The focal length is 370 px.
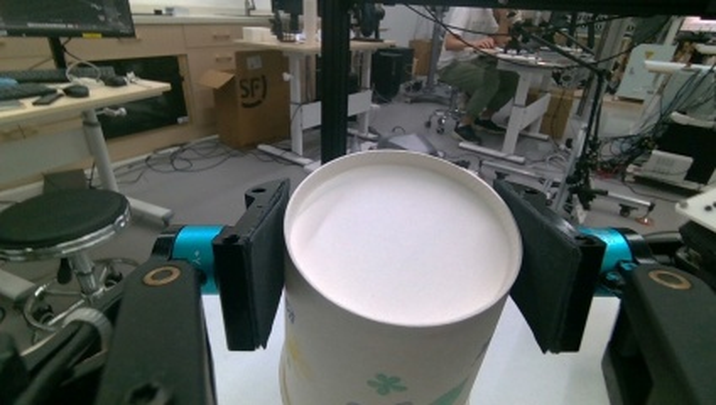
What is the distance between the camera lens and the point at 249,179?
85.88 inches

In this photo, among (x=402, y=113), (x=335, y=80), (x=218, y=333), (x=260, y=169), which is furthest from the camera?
(x=402, y=113)

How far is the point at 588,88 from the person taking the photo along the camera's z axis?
1585mm

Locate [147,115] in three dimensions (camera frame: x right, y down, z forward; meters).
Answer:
(-1.396, -0.575, 2.417)

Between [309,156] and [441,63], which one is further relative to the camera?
[441,63]

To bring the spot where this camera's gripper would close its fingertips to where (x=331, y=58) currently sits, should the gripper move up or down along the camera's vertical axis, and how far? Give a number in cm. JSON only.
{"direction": "up", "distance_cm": 54.3}

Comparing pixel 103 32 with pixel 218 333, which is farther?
pixel 103 32

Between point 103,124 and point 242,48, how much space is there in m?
0.967

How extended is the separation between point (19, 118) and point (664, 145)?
3230 millimetres

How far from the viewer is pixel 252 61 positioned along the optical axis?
236.5 centimetres

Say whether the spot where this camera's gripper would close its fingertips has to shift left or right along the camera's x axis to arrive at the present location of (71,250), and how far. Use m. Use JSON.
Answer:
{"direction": "left", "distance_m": 0.724}

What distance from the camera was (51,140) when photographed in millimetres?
1520

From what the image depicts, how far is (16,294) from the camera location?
1181 millimetres

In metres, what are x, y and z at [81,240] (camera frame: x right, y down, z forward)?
(-0.697, 0.097, 0.917)

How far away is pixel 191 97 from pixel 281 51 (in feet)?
2.383

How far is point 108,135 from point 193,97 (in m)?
0.612

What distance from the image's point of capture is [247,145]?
2624 mm

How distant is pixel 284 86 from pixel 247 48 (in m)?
0.382

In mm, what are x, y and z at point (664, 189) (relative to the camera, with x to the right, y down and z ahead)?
(1955, -79, 2319)

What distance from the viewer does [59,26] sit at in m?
1.353

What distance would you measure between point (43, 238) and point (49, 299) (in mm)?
425

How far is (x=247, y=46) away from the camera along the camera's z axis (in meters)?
2.275

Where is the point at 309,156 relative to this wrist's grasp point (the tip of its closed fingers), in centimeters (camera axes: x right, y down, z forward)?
(-33.7, -32.1, 238.1)

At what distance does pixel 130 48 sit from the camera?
2205mm

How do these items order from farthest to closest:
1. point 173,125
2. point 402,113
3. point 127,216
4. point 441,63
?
point 402,113, point 441,63, point 173,125, point 127,216

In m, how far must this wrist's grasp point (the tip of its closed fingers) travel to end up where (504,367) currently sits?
0.332
